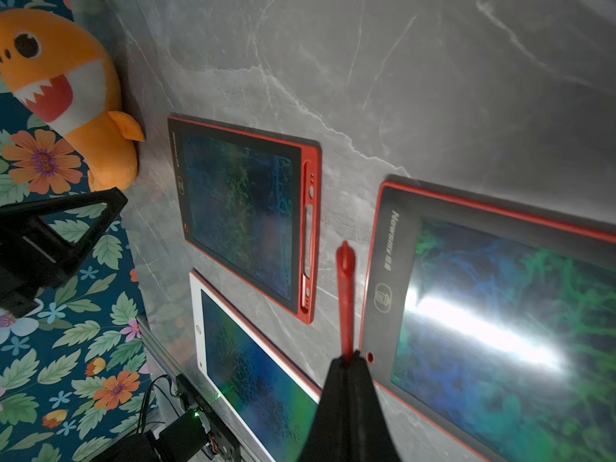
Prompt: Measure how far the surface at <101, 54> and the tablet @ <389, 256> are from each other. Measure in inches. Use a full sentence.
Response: Measured point to point, the surface at <101, 54> and the tablet @ <389, 256> are 16.0 in apart.

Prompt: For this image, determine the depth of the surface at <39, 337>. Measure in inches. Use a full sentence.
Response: From the viewpoint of this photo, the surface at <39, 337> is 21.5 in away.

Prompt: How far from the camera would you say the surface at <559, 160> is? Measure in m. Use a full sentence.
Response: Looking through the camera, the surface at <559, 160> is about 0.098 m away.

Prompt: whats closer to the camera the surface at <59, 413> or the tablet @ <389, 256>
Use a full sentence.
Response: In this photo, of the surface at <59, 413> and the tablet @ <389, 256>, the one closer to the camera is the tablet @ <389, 256>.

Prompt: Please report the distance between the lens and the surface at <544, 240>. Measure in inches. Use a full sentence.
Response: The estimated depth of the surface at <544, 240> from the camera is 4.2 in.

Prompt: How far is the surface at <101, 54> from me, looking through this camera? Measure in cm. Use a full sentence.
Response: The surface at <101, 54> is at a depth of 33.3 cm.

